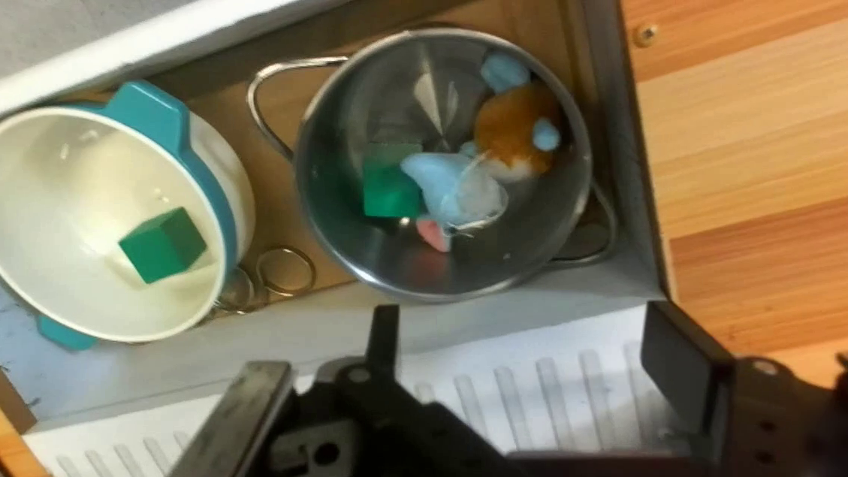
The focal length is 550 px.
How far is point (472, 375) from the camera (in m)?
0.243
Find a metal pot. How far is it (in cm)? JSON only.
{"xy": [405, 91], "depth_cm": 26.9}
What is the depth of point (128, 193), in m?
0.324
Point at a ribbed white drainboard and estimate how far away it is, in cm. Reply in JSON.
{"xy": [548, 387], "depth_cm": 24.1}
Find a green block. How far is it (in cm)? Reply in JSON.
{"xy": [164, 245], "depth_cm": 30.5}
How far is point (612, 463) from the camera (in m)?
0.091
